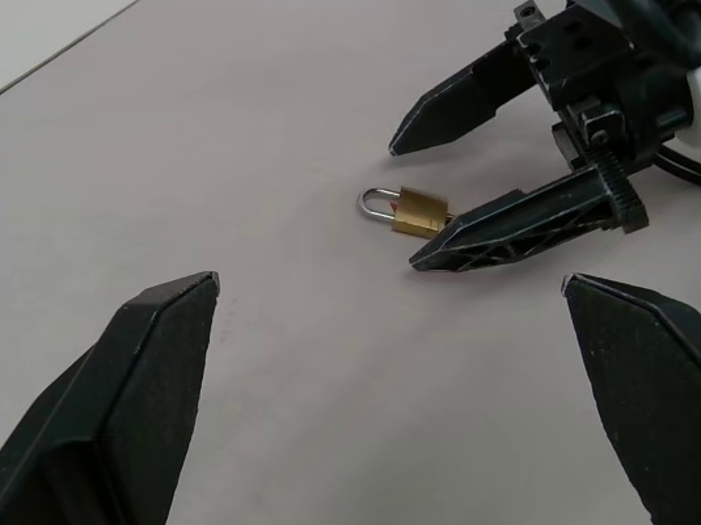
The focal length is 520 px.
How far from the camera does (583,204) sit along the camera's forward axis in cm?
16.9

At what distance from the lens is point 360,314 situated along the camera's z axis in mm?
197

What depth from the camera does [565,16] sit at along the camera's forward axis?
0.623 feet

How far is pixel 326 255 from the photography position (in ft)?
0.701

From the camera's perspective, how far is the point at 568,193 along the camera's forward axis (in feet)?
0.561

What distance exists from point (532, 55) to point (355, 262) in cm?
10.4

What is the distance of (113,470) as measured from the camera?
60 millimetres

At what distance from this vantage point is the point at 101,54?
0.942 feet

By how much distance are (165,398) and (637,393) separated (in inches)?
2.78

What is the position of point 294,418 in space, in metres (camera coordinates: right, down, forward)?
(-0.018, 0.051, 0.168)

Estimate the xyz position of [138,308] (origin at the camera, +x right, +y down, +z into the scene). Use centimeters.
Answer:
(-3.1, 0.7, 7.6)

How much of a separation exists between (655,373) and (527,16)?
17.7cm

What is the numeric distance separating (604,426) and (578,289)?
26 millimetres

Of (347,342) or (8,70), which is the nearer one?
(347,342)

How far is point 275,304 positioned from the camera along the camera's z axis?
0.197 meters

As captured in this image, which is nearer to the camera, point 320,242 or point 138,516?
point 138,516

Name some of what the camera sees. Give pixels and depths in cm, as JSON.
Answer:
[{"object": "padlock", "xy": [419, 212], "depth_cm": 22.7}]

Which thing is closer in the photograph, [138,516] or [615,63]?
[138,516]
